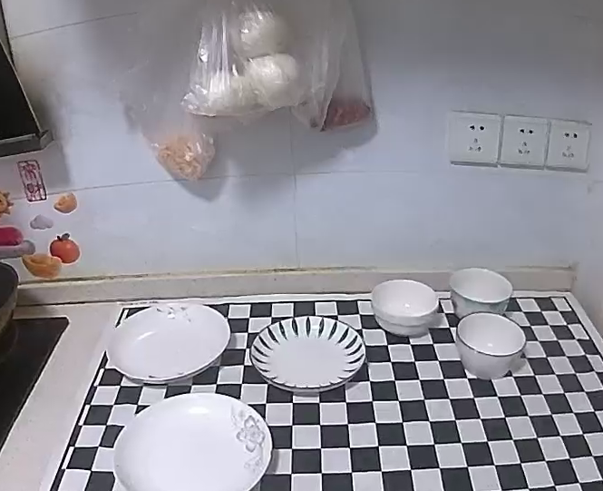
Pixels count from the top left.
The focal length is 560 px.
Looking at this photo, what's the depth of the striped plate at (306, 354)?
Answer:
93.3 cm.
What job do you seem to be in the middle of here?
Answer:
I seem to be sorting or arranging plates and bowls on a kitchen counter.
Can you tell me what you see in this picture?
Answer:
Three plates and three bowls sit on a checkered surface beside a stove, with plastic bags hanging on the tiled wall behind them.
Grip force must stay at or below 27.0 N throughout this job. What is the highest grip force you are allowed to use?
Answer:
27.0 N
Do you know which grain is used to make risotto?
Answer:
Rice
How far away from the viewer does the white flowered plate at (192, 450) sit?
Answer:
74.6 cm.
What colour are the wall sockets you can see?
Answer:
The wall sockets are white.
